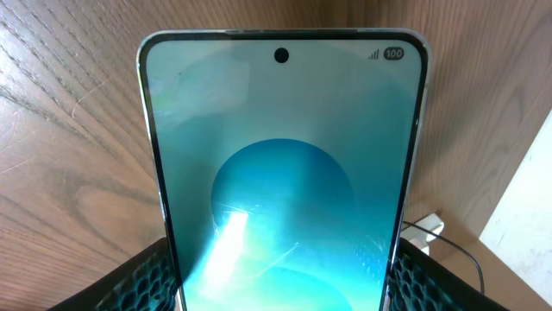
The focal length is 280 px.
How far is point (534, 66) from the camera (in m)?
0.342
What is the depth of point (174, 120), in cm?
7.5
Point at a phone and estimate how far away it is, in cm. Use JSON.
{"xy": [282, 109], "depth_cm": 7.3}
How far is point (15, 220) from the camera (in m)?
0.211
